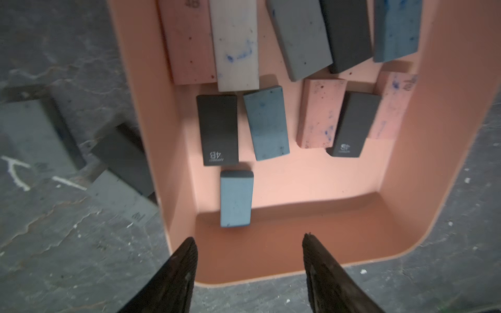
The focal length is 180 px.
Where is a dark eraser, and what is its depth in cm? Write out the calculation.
Position in the image: (218, 121)
Endpoints: (216, 94), (218, 165)
Size in pixels = √((218 - 216)² + (165 - 94)²) = 71 px
Real size ≈ 4.4 cm
Depth = focal length · real size / size in pixels = 180 · 4.4 / 71 = 11.2 cm
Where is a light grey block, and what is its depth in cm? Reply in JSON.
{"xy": [108, 189], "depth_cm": 11.9}
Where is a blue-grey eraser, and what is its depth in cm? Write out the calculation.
Position in the image: (265, 107)
Endpoints: (262, 89), (275, 156)
Size in pixels = √((275 - 262)² + (156 - 89)²) = 68 px
Real size ≈ 4.3 cm
Depth = focal length · real size / size in pixels = 180 · 4.3 / 68 = 11.4 cm
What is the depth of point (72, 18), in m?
0.091
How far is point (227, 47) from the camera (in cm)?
9.6
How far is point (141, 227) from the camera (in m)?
0.133
